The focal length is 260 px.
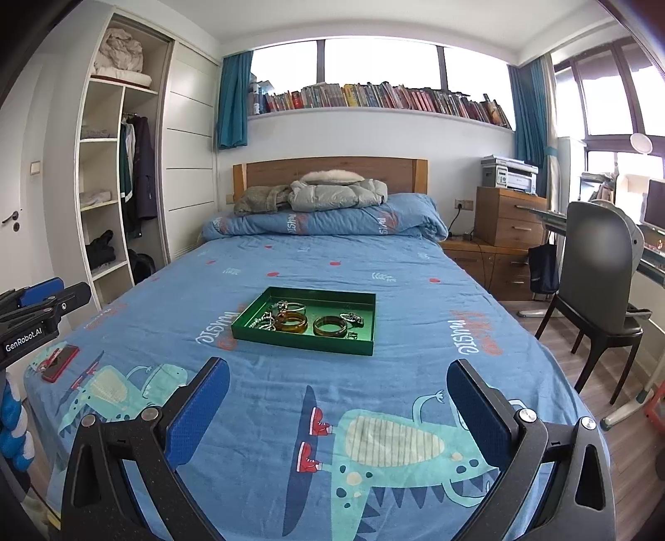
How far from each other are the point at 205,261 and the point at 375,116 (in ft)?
5.431

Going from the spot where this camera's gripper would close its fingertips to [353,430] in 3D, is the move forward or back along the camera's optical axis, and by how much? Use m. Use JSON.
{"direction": "forward", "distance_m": 0.195}

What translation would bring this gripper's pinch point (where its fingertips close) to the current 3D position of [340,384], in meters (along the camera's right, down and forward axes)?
(0.001, 0.132, 0.277)

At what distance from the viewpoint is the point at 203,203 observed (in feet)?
6.115

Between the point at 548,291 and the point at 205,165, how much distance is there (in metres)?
2.847

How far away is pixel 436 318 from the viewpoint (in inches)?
24.05

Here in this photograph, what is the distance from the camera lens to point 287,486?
0.238m

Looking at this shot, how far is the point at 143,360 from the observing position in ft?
1.404

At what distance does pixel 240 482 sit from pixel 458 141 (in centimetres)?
232.7

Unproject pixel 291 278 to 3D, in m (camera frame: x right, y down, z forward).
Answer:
(-0.163, -0.018, 0.862)

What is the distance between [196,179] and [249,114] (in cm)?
71.6

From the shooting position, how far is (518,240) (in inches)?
61.83

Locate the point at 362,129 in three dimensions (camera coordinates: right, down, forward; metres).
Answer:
(0.187, -1.223, 1.761)

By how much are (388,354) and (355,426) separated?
18.1 centimetres

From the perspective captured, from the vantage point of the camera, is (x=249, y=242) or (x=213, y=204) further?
(x=213, y=204)

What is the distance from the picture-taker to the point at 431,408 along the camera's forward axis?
34.7 cm

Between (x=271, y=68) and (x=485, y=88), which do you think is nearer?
(x=485, y=88)

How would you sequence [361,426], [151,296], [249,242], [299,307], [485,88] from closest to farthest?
[361,426], [299,307], [151,296], [249,242], [485,88]

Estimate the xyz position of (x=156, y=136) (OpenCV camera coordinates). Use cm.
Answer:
(-122.9, -99.5, 118.5)

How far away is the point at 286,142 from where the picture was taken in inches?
72.50

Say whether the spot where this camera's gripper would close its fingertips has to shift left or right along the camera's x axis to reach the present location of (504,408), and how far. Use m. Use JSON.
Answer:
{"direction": "right", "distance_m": 0.057}

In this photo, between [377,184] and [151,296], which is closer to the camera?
[151,296]

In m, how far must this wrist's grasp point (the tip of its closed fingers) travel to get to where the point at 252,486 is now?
0.262

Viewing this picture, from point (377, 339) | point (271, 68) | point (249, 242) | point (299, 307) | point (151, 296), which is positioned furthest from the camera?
point (271, 68)

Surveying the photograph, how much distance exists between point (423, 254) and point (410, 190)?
0.888 metres

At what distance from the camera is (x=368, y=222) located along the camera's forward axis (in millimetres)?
1501

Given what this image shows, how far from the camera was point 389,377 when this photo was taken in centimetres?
42.3
